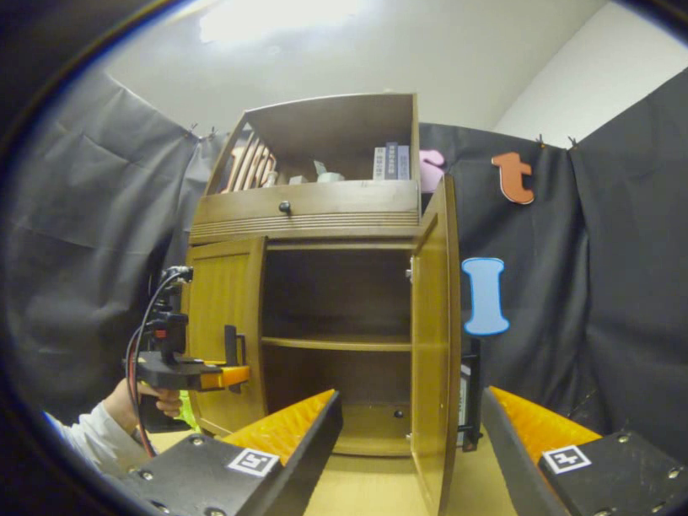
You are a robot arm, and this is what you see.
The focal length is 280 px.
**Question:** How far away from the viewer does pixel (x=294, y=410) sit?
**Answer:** ~4.7 inches

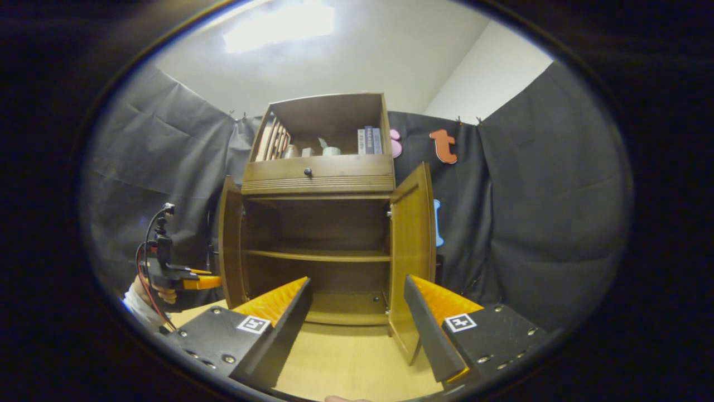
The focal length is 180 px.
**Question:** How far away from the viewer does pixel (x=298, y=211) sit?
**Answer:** ~34.1 inches

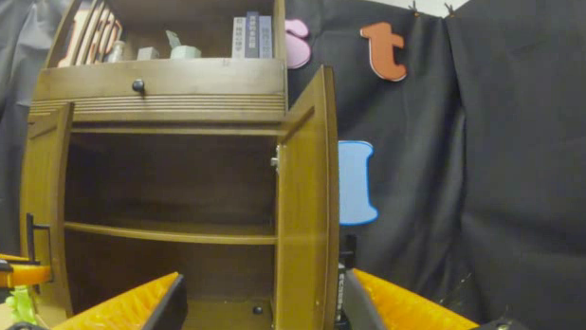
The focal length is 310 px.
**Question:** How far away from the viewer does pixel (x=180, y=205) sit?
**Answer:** ~31.5 inches

